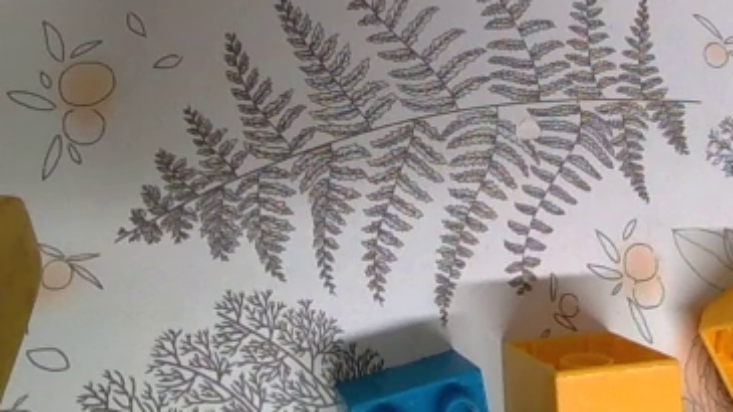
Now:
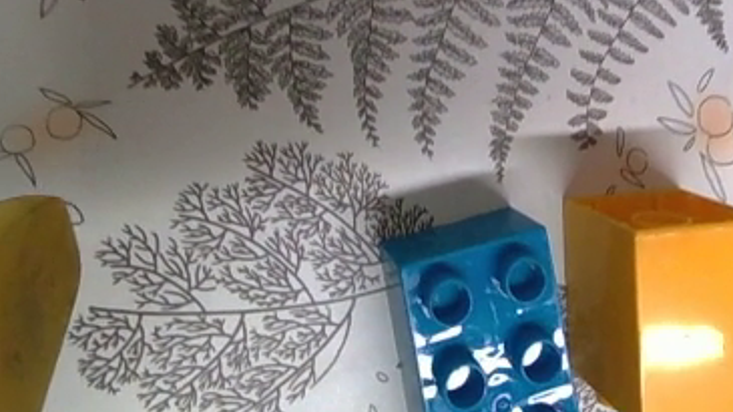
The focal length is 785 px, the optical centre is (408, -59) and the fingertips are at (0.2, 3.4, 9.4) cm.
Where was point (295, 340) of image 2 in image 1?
out of view
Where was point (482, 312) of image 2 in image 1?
out of view
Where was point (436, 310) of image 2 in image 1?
out of view
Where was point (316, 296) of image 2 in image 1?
out of view
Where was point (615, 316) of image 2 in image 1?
out of view
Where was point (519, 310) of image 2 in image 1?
out of view
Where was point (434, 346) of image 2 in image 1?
out of view
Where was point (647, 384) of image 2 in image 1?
out of view
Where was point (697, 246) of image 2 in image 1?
[615, 386]
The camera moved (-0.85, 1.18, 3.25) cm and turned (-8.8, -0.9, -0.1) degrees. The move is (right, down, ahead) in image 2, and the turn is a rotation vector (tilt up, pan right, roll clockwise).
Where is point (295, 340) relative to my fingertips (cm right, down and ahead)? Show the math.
Same point in image 1: out of view, so can't triangulate
Depth ≈ 16.3 cm
Right of the camera = (x - centre x) * depth / focal length = (295 - 408) * 16.3 / 785 = -2.3 cm
Down from the camera = (y - centre y) * depth / focal length = (340 - (-59)) * 16.3 / 785 = 8.3 cm
Offset = (right, down, depth) - fingertips = (-2.3, 8.3, 16.3) - (0.2, 3.4, 9.4) = (-2.5, 4.9, 6.9) cm
Between the fingers? no
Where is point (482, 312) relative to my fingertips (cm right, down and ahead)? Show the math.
Same point in image 1: out of view, so can't triangulate
Depth ≈ 15.5 cm
Right of the camera = (x - centre x) * depth / focal length = (482 - 408) * 15.5 / 785 = 1.5 cm
Down from the camera = (y - centre y) * depth / focal length = (312 - (-59)) * 15.5 / 785 = 7.3 cm
Offset = (right, down, depth) - fingertips = (1.5, 7.3, 15.5) - (0.2, 3.4, 9.4) = (1.3, 3.9, 6.1) cm
Between the fingers? no
